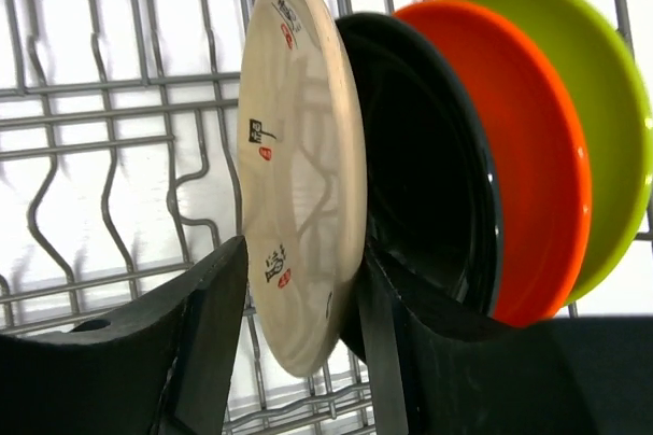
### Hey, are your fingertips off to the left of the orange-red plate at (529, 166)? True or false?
true

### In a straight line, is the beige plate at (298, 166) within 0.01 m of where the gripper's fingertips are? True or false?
false

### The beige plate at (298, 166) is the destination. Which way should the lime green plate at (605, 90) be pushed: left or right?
left

